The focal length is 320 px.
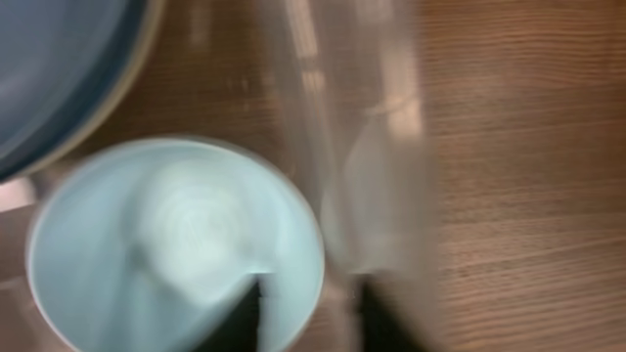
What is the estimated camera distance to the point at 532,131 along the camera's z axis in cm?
21.3

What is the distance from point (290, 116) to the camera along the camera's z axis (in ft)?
0.61

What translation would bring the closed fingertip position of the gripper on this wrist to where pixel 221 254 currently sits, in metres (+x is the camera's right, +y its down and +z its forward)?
(-0.056, 0.014, 0.101)

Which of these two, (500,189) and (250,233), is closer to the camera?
(250,233)

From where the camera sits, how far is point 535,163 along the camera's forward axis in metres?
0.22

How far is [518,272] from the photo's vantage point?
9.43 inches

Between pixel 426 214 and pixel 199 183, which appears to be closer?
pixel 199 183

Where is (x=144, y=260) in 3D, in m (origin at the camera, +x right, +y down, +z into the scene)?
(-0.102, 0.050, 0.189)

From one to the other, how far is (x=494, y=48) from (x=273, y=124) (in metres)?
0.14

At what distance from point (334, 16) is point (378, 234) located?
138mm

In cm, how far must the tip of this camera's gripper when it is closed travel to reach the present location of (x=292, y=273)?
12.2

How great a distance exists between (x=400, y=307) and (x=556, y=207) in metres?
0.14

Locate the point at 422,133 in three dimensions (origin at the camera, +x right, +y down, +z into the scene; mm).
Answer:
(68, -28, 202)

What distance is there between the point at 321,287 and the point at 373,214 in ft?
0.20

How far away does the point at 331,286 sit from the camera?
0.22m

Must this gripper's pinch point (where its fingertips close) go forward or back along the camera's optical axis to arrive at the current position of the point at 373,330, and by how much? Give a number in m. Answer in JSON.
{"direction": "back", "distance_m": 0.032}

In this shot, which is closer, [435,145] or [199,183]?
[199,183]

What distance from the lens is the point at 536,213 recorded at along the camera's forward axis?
0.23 meters

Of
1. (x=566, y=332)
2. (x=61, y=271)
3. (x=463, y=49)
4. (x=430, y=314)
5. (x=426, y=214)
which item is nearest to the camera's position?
(x=61, y=271)

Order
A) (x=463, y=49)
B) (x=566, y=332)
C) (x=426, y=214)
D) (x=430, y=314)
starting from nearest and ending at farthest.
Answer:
(x=463, y=49), (x=426, y=214), (x=430, y=314), (x=566, y=332)

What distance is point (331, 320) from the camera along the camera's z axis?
0.22 m

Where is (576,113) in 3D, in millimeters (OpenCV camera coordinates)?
(179, -43, 215)

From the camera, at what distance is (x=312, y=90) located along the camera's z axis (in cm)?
18.6

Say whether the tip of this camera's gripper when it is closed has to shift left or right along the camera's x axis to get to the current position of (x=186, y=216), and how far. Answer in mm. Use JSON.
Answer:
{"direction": "left", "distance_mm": 75}

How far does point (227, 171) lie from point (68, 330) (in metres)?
0.12

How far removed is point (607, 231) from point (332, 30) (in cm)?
25.8

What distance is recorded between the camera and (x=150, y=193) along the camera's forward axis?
18.0 centimetres
